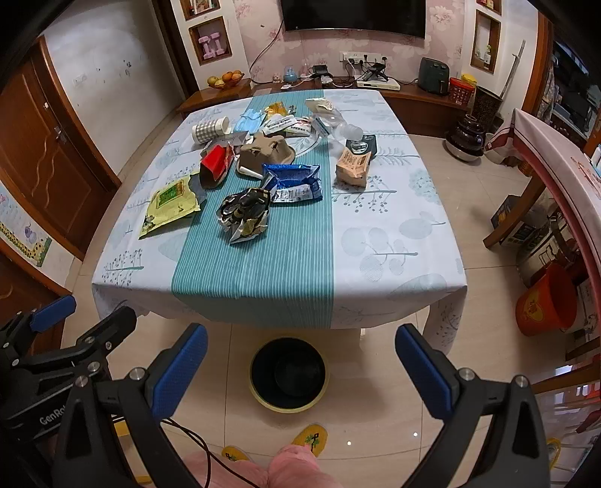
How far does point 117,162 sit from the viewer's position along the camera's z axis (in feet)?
5.33

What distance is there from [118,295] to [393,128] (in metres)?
0.67

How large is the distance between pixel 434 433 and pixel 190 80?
13.638 ft

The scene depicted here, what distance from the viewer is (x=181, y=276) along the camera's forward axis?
295 mm

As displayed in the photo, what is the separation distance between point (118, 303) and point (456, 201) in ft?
5.21

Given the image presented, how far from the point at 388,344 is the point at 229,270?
0.74 m

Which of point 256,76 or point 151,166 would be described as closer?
point 151,166

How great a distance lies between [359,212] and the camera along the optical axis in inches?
12.41

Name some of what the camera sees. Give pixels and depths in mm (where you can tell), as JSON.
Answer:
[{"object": "crumpled foil wrapper", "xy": [246, 214], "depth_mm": 286}, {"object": "brown pulp tray", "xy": [266, 150], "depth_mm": 346}, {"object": "red carton", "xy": [215, 165], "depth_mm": 358}, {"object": "orange bucket", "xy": [547, 300]}, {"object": "yellow-green packet", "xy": [171, 201], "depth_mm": 341}, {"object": "checked paper cup", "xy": [210, 129], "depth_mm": 428}]

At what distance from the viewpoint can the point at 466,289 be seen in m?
0.25

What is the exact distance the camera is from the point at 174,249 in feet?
1.05

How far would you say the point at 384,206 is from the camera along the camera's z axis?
0.32 m

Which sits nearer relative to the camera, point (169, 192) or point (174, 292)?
point (174, 292)

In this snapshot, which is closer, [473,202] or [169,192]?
[169,192]

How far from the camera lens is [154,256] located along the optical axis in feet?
1.05

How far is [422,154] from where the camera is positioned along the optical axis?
1351mm

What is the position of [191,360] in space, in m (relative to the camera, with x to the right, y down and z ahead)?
(-0.049, 0.045, 0.087)

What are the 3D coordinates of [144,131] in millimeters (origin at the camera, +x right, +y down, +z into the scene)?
(-1822, -1476, 1911)
